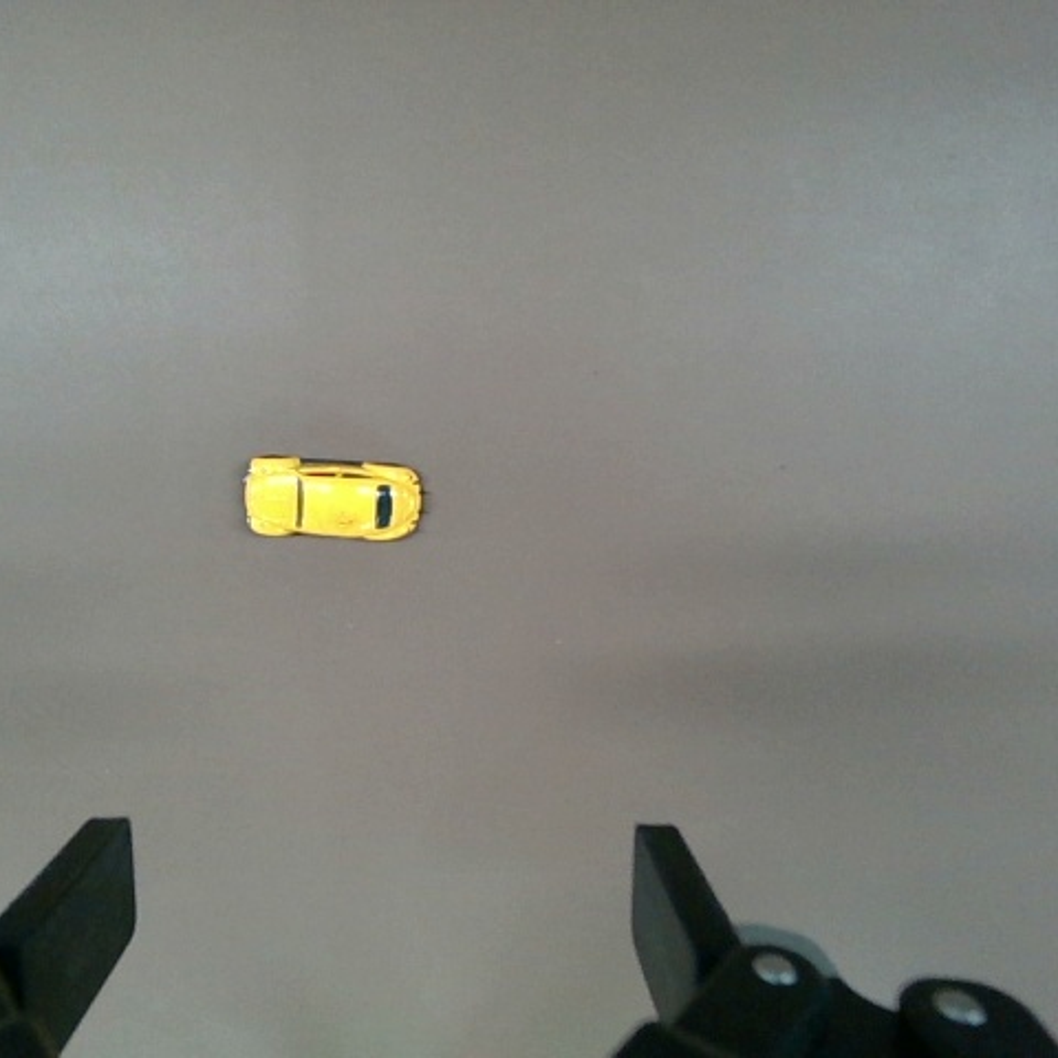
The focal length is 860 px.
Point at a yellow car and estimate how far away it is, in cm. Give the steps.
Position in the image: (364, 501)
Edges: (245, 494), (421, 502)
Apparent size = √((421 - 245)² + (502 - 494)²) = 176 px
True size ≈ 10.5 cm
Distance = focal length · true size / apparent size = 860 · 10.5 / 176 = 51.3 cm
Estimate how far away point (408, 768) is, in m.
0.569
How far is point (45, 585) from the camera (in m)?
0.549
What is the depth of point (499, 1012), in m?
0.605
